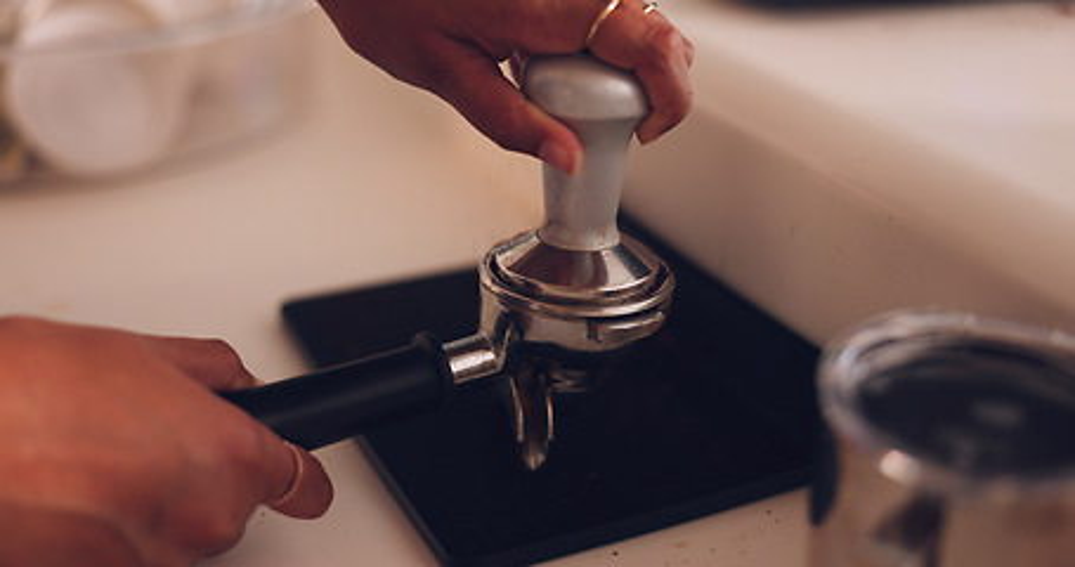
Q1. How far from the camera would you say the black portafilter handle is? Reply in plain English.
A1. It's about 26.6 inches away.

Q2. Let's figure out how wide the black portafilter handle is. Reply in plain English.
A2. Close to 1.0 inches.

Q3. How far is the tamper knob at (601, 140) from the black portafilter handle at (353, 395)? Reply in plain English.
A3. 4.9 inches or so.

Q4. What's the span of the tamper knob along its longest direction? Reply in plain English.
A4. around 2.7 inches

